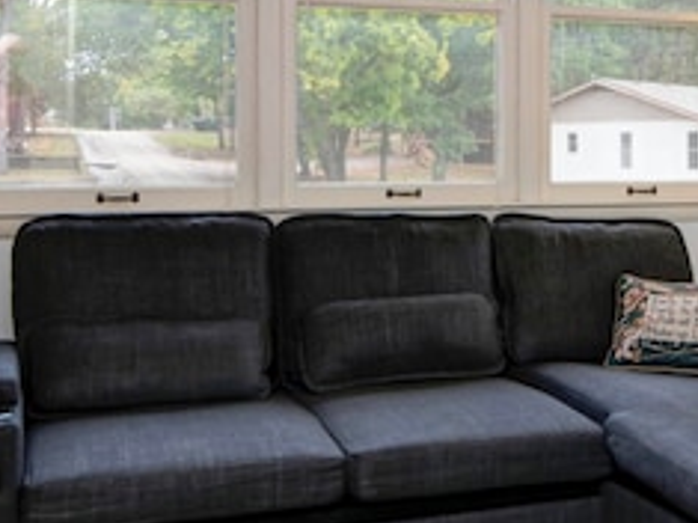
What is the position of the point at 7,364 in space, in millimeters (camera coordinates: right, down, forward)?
(-786, 230, 2839)

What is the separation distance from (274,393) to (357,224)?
1.82 ft

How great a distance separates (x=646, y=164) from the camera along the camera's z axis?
12.7 ft

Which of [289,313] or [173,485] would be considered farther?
[289,313]

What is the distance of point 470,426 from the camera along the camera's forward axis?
107 inches

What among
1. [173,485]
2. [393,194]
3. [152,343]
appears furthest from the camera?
[393,194]

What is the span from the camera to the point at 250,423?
9.14ft

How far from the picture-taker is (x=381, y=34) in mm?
3615

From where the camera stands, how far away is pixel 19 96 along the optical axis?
3.36 meters

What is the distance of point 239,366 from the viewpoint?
308 cm

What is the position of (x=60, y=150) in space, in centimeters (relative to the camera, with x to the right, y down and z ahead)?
(-82, -33, 339)

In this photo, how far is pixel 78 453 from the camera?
8.50 ft

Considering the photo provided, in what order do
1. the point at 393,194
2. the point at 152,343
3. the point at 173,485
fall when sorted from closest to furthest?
the point at 173,485 < the point at 152,343 < the point at 393,194

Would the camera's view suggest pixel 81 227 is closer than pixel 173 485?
No

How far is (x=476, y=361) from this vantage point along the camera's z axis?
3243 mm

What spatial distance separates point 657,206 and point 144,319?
5.87 feet

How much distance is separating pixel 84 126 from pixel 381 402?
4.00ft

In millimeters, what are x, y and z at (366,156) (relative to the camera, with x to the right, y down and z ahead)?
(62, -339, 3618)

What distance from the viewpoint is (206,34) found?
3.47m

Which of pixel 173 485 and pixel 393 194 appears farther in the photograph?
pixel 393 194

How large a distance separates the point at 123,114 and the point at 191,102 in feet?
0.65

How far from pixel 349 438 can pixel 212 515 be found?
1.15 ft

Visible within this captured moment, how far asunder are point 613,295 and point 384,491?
1178mm
